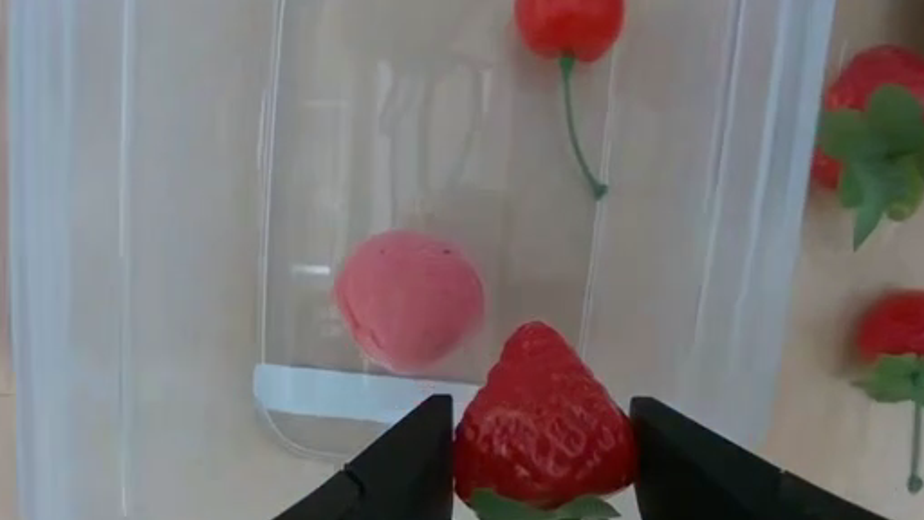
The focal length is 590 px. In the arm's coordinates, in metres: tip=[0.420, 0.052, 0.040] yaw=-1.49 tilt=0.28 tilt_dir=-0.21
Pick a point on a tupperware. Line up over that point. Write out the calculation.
Tupperware: at (186, 268)
Spot straight below the gripper: (551, 428)
Offset right in the picture ≈ -0.083 m
Offset up in the picture ≈ 0.032 m
Picture right, in the arm's axes = (cos(yaw), sin(yaw)) = (cos(-1.49), sin(-1.49)) = (0.081, -0.997)
Picture up, in the arm's axes = (-sin(yaw), cos(yaw)) = (0.997, 0.081)
Move = offset right × picture right + offset up × picture up = -0.083 × (0.081, -0.997) + 0.032 × (0.997, 0.081) = (0.025, 0.085) m
Target = tip + move = (0.420, 0.052) + (0.025, 0.085) = (0.445, 0.137) m
Length of the move = √(0.025² + 0.085²) = 0.089 m
Lined up before moving (within 0.02 m)? 0.089 ≥ 0.02, so no
